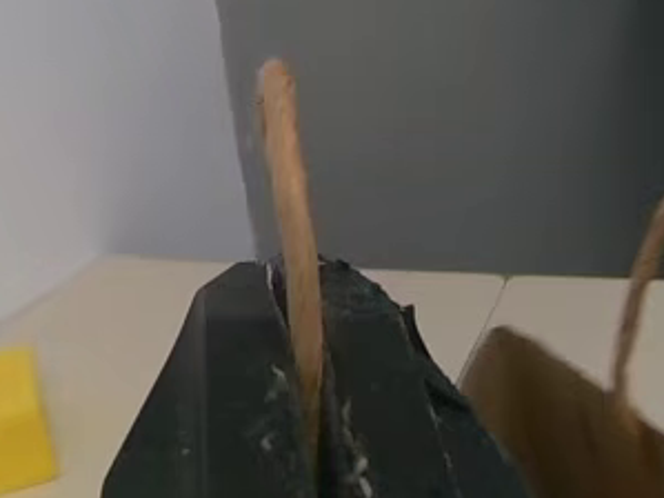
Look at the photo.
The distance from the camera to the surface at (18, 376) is 53.3 cm.
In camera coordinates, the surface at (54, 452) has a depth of 54.0 cm.
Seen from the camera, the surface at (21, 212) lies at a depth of 73.6 cm.
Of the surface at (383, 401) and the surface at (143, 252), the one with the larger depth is the surface at (143, 252).
